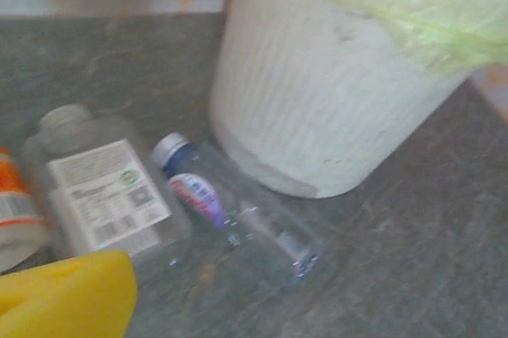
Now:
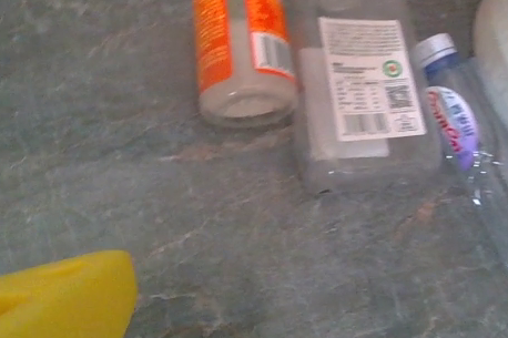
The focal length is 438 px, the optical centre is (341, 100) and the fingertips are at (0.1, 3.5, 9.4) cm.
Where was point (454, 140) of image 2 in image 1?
[204, 209]
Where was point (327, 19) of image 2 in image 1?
[57, 160]
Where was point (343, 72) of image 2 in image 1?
[84, 196]
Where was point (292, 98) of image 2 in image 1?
[44, 236]
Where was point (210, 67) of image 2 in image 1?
out of view
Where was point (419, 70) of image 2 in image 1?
[161, 168]
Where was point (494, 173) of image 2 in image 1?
[250, 220]
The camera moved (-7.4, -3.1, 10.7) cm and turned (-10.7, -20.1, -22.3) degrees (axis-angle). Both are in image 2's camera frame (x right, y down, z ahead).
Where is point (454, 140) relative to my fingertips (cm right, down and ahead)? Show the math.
Match in image 1: (204, 209)
Lens distortion: small
Without the rotation = (204, 209) rotated by (10.7, 20.1, 22.3) degrees = (346, 96)
Parallax in x = 346 − 454 = -108 px
Pixels from centre = 346 − 341 = 5 px
Depth = (focal length × move right − pixels from centre × move ahead) / parallax = (438 × (-7.4) − 5 × 10.7) / (-108) = (-3241.2 − 53.5) / (-108) = -3294.7 / (-108) = 30.5 cm
Right of the camera = (x − centre x) × depth / focal length = (454 − 341) × 30.5 / 438 = 7.9 cm
Down from the camera = (y − centre y) × depth / focal length = (140 − 100) × 30.5 / 438 = 2.8 cm
From the fingertips = (right, down, depth) − fingertips = (7.9, 2.8, 30.5) − (0.1, 3.5, 9.4) = (7.8, -0.7, 21.1) cm
Between the fingers? no
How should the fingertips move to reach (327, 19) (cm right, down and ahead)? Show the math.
Match in image 1: (57, 160)
Lens distortion: small
Without the rotation = (57, 160) rotated by (10.7, 20.1, 22.3) degrees = (250, 6)
Parallax in x = 250 − 327 = -77 px
Pixels from centre = 250 − 341 = -91 px
Depth = (focal length × move right − pixels from centre × move ahead) / parallax = (438 × (-7.4) − (-91) × 10.7) / (-77) = (-3241.2 − (-973.7)) / (-77) = -2267.5 / (-77) = 29.4 cm
Right of the camera = (x − centre x) × depth / focal length = (327 − 341) × 29.4 / 438 = -0.9 cm
Down from the camera = (y − centre y) × depth / focal length = (19 − 100) × 29.4 / 438 = -5.4 cm
From the fingertips = (right, down, depth) − fingertips = (-0.9, -5.4, 29.4) − (0.1, 3.5, 9.4) = (-1.0, -8.9, 20.0) cm
Between the fingers? no
